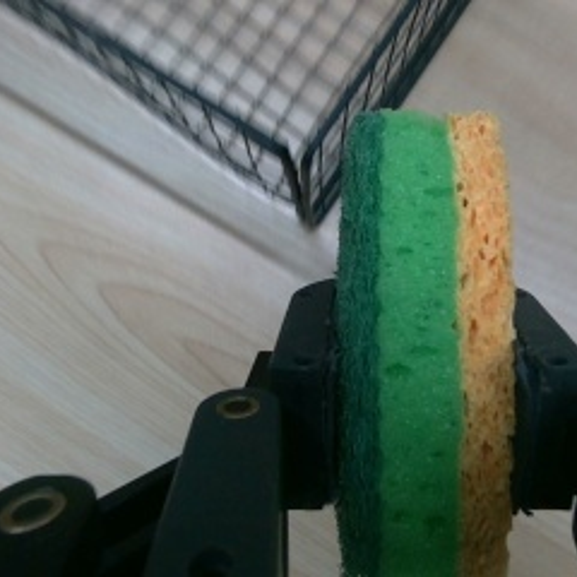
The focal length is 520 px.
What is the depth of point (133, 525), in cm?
6.6
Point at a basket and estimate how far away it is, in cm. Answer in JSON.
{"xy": [258, 73], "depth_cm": 20.9}
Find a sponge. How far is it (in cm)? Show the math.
Position in the image: (424, 260)
Edges: (340, 342), (510, 342)
Size in the image = 510 - 340 = 170 px
Physical size ≈ 2.5 cm
Distance = focal length * physical size / size in the image = 520 * 2.5 / 170 = 7.6 cm
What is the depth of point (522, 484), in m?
0.076
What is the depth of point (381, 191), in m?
0.078
